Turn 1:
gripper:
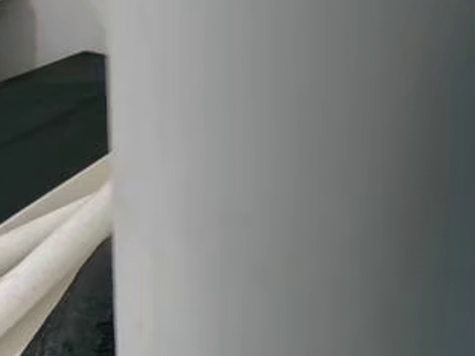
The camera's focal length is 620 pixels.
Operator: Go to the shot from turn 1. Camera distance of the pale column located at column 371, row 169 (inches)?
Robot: 2.0 in
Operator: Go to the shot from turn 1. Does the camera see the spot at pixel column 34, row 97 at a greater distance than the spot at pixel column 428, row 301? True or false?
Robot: true
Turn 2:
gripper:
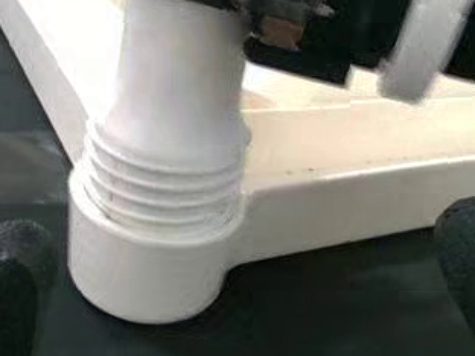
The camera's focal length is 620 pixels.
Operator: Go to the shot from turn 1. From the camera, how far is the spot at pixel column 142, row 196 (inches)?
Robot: 2.4 in
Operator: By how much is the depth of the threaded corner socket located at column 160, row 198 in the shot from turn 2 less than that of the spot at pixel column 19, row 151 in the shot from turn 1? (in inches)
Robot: 20.1 in
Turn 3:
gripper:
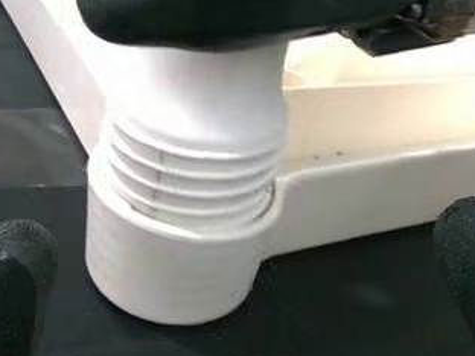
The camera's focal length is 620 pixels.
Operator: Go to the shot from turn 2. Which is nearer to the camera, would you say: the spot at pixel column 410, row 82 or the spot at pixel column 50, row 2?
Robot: the spot at pixel column 410, row 82
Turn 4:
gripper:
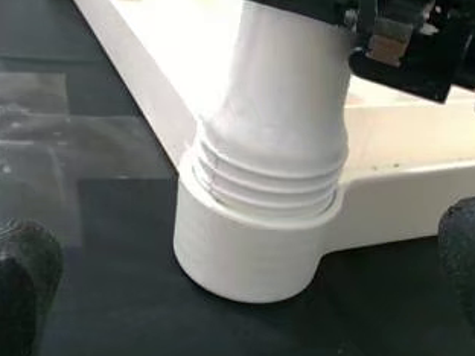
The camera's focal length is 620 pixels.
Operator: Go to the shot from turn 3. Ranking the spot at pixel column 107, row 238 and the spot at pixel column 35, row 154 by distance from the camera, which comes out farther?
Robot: the spot at pixel column 35, row 154
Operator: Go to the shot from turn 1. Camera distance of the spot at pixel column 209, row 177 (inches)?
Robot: 2.2 in
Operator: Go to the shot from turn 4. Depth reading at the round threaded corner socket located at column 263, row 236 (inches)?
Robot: 8.3 in
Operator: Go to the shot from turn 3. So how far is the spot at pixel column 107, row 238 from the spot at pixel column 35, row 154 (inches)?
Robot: 3.6 in
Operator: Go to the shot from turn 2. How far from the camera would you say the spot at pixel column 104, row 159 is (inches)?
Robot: 7.6 in
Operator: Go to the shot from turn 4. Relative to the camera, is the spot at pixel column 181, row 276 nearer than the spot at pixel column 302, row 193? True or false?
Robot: false
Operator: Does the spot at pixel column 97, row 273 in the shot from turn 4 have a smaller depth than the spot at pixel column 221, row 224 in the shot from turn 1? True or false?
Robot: false
